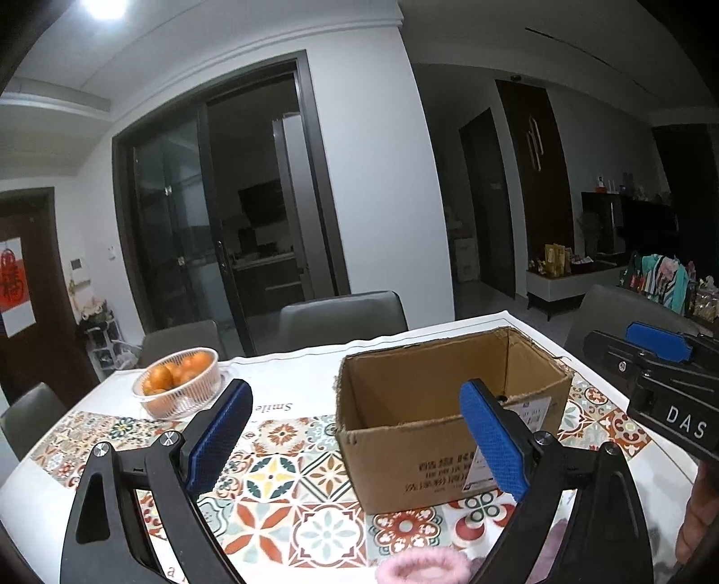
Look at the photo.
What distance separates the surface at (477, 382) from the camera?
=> ~10.3 cm
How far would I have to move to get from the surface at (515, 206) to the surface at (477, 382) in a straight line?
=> ~277.7 cm
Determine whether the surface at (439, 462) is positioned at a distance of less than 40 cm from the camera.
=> yes
